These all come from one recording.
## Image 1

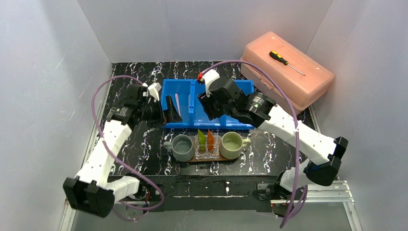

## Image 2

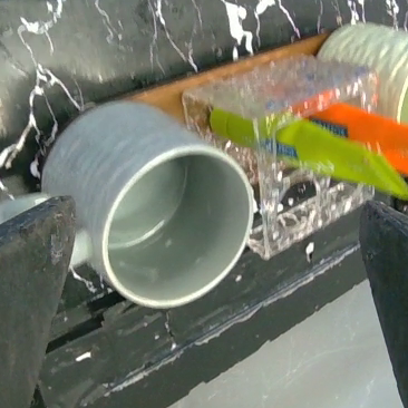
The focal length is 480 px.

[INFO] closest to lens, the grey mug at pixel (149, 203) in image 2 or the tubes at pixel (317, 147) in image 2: The tubes.
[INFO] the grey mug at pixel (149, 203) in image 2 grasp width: 81mm.
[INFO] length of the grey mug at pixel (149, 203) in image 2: 124mm.
